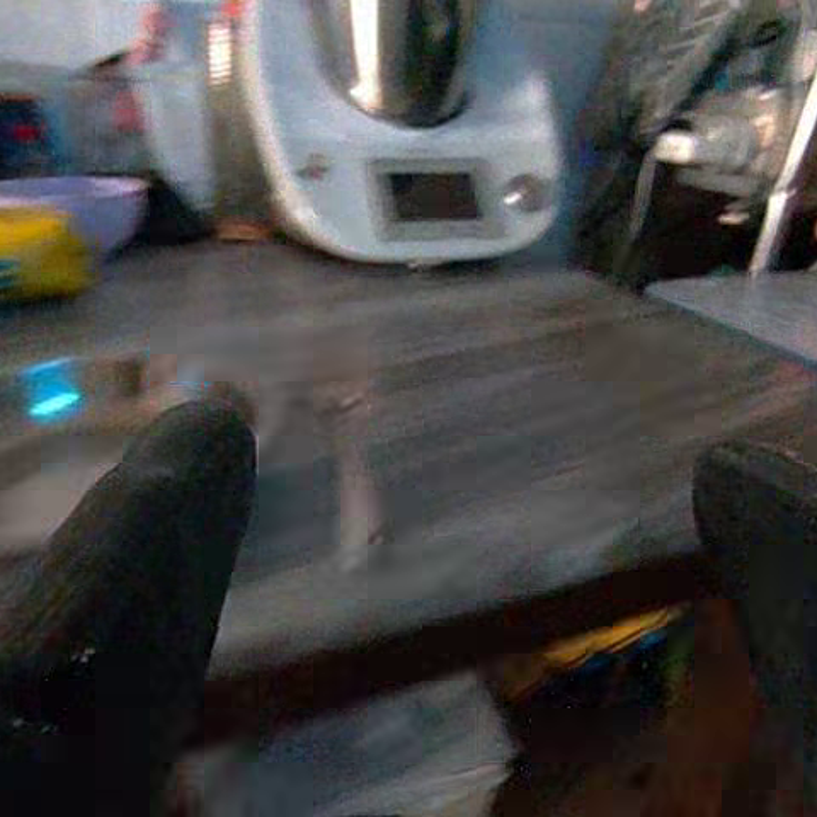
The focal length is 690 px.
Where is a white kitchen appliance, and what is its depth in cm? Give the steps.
Position in the image: (404, 143)
Endpoints: (252, 133), (559, 133)
Span in pixels = 559 - 252 = 307 px
Physical span ≈ 29.5 cm
Distance from the camera = focal length × physical span / span in pixels = 690 × 29.5 / 307 = 66.3 cm
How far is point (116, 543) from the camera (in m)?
0.066
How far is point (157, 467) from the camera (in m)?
0.078
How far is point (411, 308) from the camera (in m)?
0.534
